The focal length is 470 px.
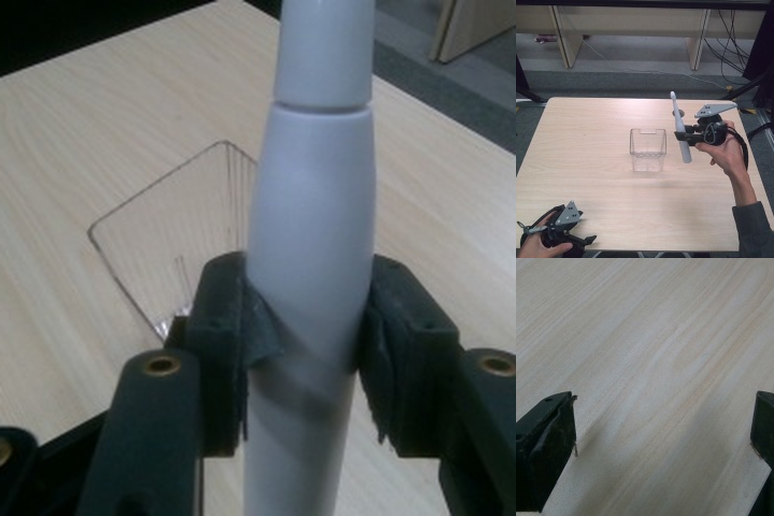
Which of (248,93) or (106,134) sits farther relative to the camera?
(248,93)

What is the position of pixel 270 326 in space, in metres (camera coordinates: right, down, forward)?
(0.002, 0.013, 0.087)

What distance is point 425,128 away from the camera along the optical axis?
44.4cm

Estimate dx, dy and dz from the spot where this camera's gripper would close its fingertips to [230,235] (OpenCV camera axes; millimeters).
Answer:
(-26, -23, 191)

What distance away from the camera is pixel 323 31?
0.071 meters

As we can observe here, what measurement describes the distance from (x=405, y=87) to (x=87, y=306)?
1.492m

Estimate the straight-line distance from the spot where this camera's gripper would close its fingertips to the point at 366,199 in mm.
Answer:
37

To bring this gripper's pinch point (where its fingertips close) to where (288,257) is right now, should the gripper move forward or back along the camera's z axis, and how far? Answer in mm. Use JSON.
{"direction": "back", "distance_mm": 30}

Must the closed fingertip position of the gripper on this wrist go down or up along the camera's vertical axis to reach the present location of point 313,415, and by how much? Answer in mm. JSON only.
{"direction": "down", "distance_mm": 23}

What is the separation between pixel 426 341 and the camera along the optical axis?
0.238 ft

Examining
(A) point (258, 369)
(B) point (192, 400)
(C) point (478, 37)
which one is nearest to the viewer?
(B) point (192, 400)

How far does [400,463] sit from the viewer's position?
0.262 meters

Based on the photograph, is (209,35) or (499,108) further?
(499,108)

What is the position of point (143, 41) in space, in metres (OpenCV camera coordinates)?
(-0.135, -0.254, 0.546)

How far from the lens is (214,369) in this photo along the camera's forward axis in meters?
0.074

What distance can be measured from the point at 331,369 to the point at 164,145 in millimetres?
379

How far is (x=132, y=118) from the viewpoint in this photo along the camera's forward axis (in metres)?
0.458

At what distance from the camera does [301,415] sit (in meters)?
0.094

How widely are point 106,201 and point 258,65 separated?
24.0cm

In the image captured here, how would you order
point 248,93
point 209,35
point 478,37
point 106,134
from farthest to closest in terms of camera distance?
point 478,37
point 209,35
point 248,93
point 106,134

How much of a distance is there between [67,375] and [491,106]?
1.562 m

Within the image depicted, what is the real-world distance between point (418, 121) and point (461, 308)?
21.1 centimetres

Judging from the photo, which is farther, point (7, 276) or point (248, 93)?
point (248, 93)

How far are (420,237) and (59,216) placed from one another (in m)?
0.290

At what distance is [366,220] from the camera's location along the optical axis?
83 mm

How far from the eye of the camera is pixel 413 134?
0.438m

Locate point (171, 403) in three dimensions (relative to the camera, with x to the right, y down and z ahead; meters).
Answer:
(-0.012, 0.019, 0.062)
